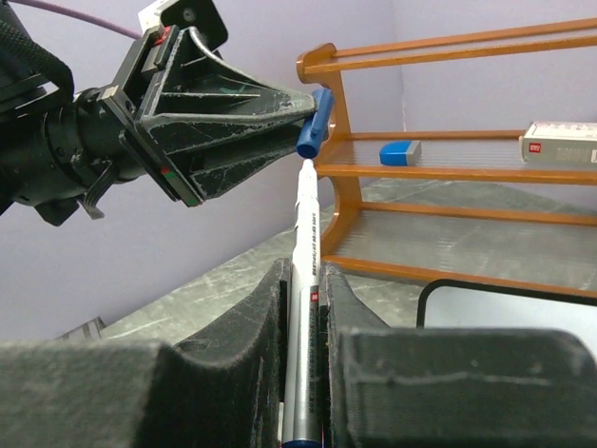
From where this photo was taken, how far away is point [297, 185], in mm?
about 800 mm

Work out how far point [559, 282] is from point [297, 185]. Give it in mm.
about 471 mm

Quick one: depth of point [559, 282], in mm?
about 510 mm

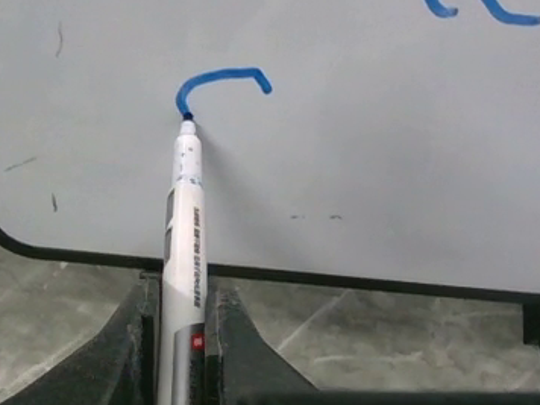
From where this photo was taken, how far away is point [492, 72], in mm?
about 194 mm

Work out how far point [484, 120] is from point [0, 184]. Give it in mm.
about 153 mm

Quick one: depth of point [246, 105], in mm?
about 195 mm

